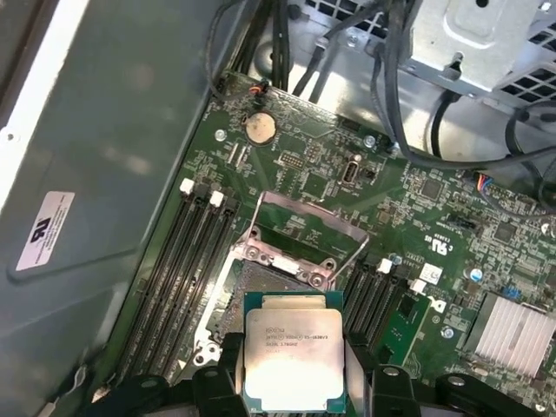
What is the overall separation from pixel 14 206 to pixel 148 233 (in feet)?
0.416

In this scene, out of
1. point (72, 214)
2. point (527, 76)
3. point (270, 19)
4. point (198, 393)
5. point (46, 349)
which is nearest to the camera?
point (198, 393)

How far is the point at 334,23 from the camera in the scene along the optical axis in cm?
24.3

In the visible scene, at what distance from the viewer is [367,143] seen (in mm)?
233

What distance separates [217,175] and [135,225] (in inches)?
2.45

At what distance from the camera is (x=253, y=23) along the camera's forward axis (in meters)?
0.247

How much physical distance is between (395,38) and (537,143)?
16.0 centimetres

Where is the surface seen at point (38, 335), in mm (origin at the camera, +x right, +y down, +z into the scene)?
(-106, 55, 152)

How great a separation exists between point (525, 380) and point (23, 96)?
12.36 inches

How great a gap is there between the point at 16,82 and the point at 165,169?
0.131 metres

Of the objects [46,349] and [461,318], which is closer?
[46,349]

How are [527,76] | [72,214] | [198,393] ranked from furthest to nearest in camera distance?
1. [527,76]
2. [72,214]
3. [198,393]

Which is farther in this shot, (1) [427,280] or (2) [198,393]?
(1) [427,280]

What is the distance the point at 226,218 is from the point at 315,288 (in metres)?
0.074

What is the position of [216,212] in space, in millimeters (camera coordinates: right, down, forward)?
(-39, 0, 229)

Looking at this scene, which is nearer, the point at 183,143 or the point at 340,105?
the point at 183,143

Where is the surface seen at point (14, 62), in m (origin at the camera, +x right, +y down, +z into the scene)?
(-0.065, -0.037, 0.084)

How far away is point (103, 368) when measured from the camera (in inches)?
9.18

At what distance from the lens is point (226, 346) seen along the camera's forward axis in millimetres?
138

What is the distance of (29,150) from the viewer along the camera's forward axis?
8.6cm

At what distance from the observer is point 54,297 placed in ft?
0.492

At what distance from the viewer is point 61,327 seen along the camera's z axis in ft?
0.555

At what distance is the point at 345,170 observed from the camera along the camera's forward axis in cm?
22.0
